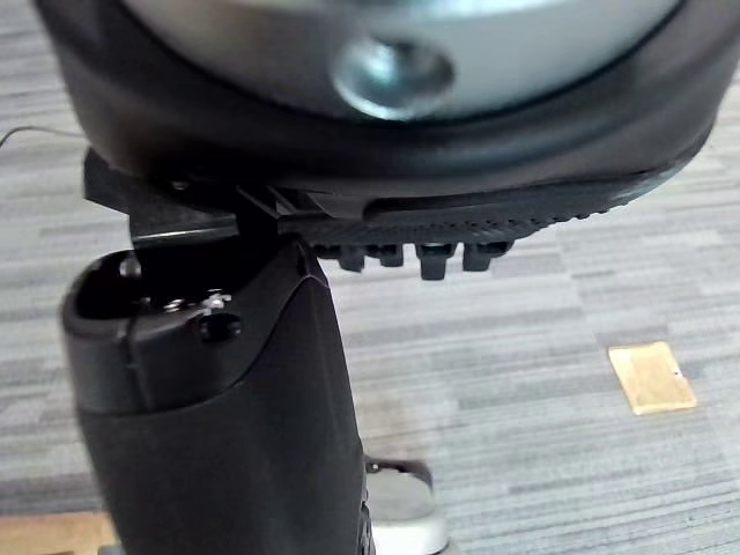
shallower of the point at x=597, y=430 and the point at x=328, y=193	The point at x=328, y=193
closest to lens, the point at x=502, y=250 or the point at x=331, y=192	The point at x=331, y=192
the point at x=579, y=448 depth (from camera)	561 millimetres
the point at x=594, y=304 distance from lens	666 millimetres
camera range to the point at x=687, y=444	552 millimetres
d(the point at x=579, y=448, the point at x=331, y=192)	663 millimetres
